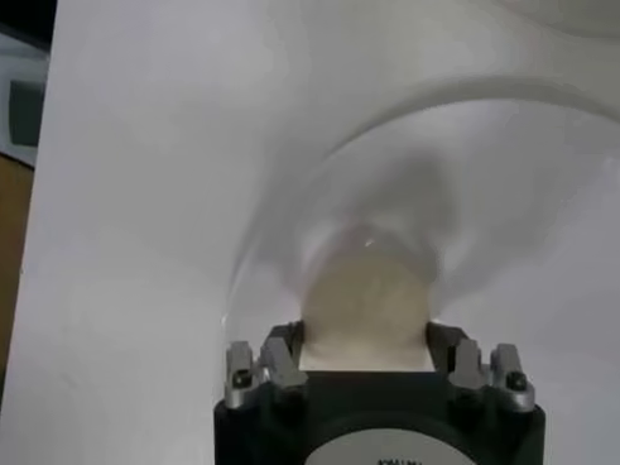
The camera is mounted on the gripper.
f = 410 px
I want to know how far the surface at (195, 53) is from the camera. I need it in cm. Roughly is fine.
The distance between the lens and the surface at (195, 53) is 27 cm.

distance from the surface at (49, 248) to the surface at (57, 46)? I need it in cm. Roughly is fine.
From the surface at (49, 248) to the surface at (57, 46) it is 13 cm.

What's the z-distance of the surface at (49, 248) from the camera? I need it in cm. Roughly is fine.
From the lens, the surface at (49, 248) is about 28 cm away.

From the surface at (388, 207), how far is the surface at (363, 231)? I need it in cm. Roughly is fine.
Measured point to point, the surface at (388, 207) and the surface at (363, 231) are 2 cm apart.

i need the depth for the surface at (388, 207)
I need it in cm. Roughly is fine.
The surface at (388, 207) sits 24 cm from the camera.

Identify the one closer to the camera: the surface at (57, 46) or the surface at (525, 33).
Looking at the surface at (57, 46) and the surface at (525, 33), the camera sits closer to the surface at (525, 33).

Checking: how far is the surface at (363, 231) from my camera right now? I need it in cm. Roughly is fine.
Relative to the camera, the surface at (363, 231) sits at a depth of 24 cm.

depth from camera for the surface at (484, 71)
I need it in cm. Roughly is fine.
The estimated depth of the surface at (484, 71) from the camera is 24 cm.

